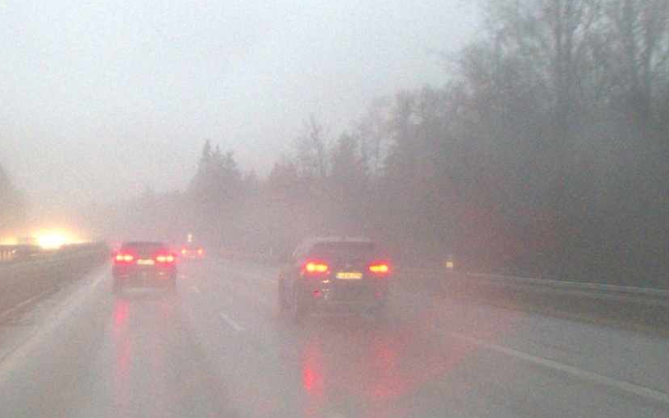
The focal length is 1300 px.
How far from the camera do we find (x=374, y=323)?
24.6 m

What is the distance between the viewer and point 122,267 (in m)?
36.0

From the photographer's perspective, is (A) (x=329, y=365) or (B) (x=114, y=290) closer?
(A) (x=329, y=365)

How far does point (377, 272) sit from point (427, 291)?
992 mm

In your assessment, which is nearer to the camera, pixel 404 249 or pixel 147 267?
pixel 404 249

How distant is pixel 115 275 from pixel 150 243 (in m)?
1.28

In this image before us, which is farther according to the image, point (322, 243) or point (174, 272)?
point (174, 272)

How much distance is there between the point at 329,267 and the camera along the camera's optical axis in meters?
24.6

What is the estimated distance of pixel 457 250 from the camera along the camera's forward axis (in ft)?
143

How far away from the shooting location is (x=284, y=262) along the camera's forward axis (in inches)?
964

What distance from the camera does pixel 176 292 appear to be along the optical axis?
36198mm

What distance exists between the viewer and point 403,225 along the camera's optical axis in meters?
24.7

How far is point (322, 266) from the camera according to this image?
80.8 feet

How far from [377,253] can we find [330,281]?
3.30ft

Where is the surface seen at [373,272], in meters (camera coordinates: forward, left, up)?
(24.71, -0.72, -1.14)

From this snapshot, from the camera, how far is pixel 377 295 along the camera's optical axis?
2467 centimetres

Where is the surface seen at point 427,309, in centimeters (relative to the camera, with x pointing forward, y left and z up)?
(2474, -172, -181)

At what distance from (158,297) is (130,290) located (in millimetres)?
806

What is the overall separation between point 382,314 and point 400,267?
91 centimetres

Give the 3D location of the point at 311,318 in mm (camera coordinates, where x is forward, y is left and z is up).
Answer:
(24421, 434, -1955)

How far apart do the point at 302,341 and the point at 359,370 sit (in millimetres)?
1178
